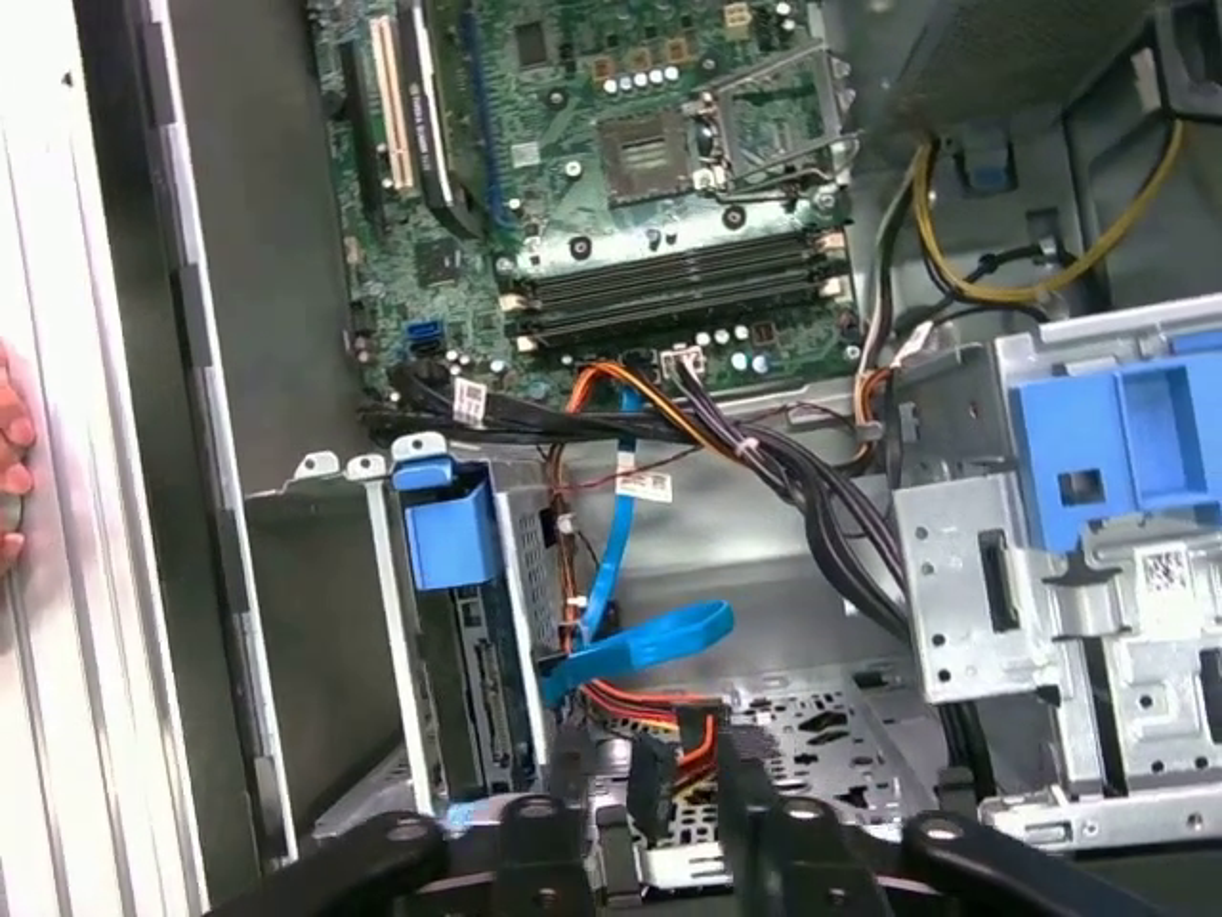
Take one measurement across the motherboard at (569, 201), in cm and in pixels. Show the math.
Real span: about 25.2 cm
Edges: (338, 201), (846, 201)
Apparent span = 846 - 338 = 508 px
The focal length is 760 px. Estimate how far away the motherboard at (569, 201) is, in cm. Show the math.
Depth = focal length * real span / apparent span = 760 * 25.2 / 508 = 37.7 cm
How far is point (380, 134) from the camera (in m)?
0.376
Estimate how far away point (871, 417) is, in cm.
33.3
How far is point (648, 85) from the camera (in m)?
0.365
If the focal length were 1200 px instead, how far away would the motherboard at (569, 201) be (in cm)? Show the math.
Depth = focal length * real span / apparent span = 1200 * 25.2 / 508 = 59.5 cm
